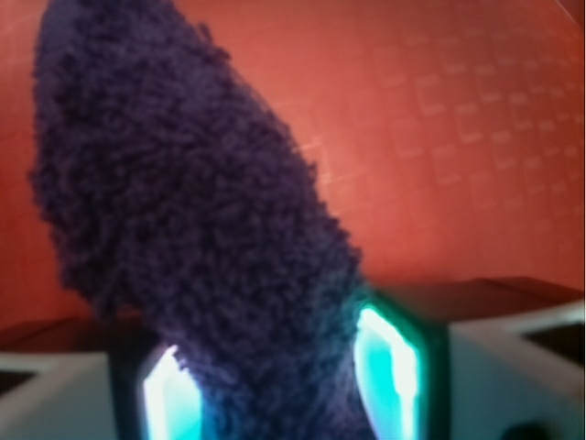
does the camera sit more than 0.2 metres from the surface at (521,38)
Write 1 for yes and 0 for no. 0
